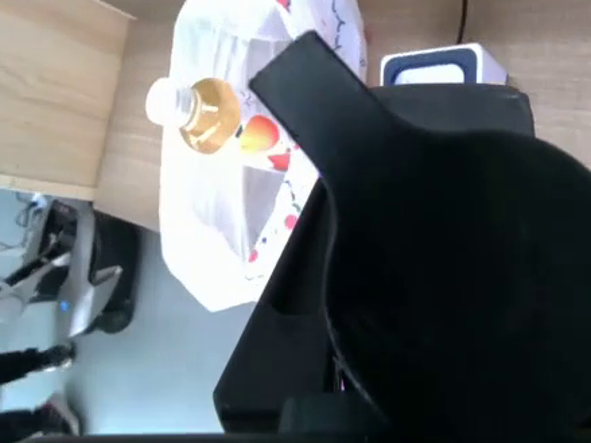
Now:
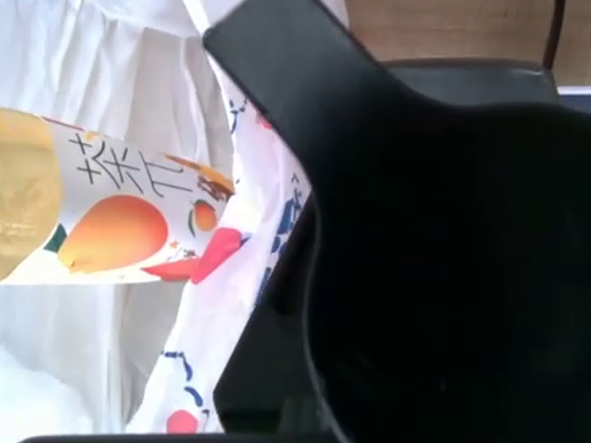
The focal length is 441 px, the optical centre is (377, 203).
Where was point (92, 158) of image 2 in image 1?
[247, 99]
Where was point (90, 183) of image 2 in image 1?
[248, 109]
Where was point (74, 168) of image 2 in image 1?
[243, 103]
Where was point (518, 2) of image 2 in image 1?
[445, 11]
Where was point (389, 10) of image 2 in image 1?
[383, 19]
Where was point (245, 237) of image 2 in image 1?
hidden
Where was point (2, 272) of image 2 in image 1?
[220, 145]
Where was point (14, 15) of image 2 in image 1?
[192, 37]
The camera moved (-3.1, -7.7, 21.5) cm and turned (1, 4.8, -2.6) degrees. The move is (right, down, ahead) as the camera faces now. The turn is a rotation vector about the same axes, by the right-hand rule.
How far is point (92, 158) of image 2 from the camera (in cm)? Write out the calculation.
In image 1: (247, 99)
Lens distortion: small
Corrected for the turn = (247, 99) rotated by (-1, -4.8, 2.6) degrees = (211, 97)
Disparity in x = 211 - 92 = 119 px
Pixels from centre = 211 - 377 = -166 px
Depth = (focal length · move right - pixels from centre · move ahead) / disparity = (441 · (-3.1) - (-166) · 21.5) / 119 = (-1367.1 - (-3569)) / 119 = 2201.9 / 119 = 18.5 cm
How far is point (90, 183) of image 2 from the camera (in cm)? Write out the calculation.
In image 1: (248, 109)
Lens distortion: small
Corrected for the turn = (248, 109) rotated by (-1, -4.8, 2.6) degrees = (212, 108)
Disparity in x = 212 - 90 = 122 px
Pixels from centre = 212 - 377 = -165 px
Depth = (focal length · move right - pixels from centre · move ahead) / disparity = (441 · (-3.1) - (-165) · 21.5) / 122 = (-1367.1 - (-3547.5)) / 122 = 2180.4 / 122 = 17.9 cm
